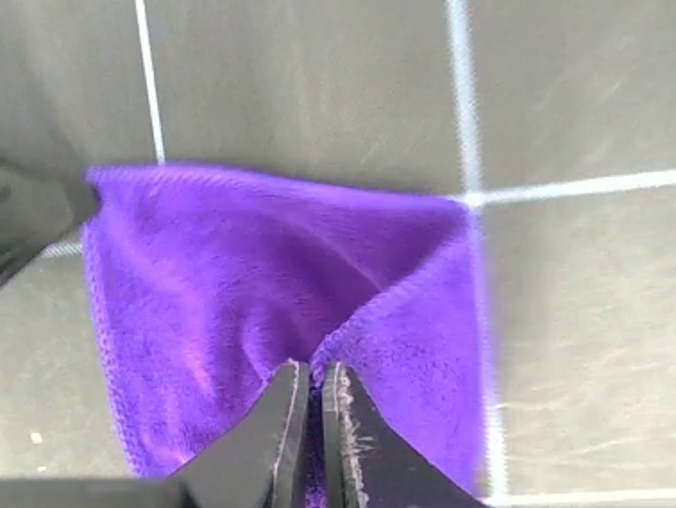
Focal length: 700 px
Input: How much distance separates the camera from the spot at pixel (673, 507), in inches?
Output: 9.4
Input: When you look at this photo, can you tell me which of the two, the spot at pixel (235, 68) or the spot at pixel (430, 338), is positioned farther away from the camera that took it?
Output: spot at pixel (235, 68)
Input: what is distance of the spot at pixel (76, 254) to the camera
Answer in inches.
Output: 10.3
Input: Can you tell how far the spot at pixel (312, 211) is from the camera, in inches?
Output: 9.2
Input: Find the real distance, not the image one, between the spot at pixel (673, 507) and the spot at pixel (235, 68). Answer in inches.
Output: 8.5
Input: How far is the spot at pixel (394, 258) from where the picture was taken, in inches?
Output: 9.0
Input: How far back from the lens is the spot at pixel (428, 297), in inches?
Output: 8.0
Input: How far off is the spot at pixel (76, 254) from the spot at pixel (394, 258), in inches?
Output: 4.8
